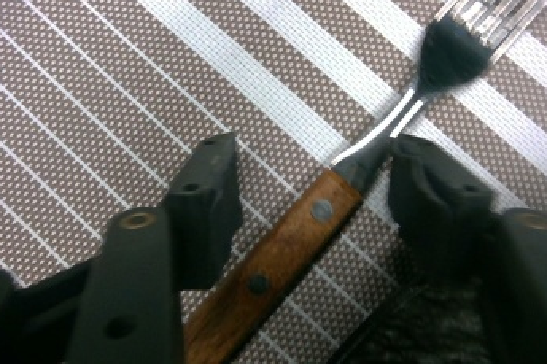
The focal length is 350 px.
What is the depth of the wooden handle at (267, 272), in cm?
10.1
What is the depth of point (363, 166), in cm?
10.9
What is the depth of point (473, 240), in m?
0.072
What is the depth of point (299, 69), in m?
0.113
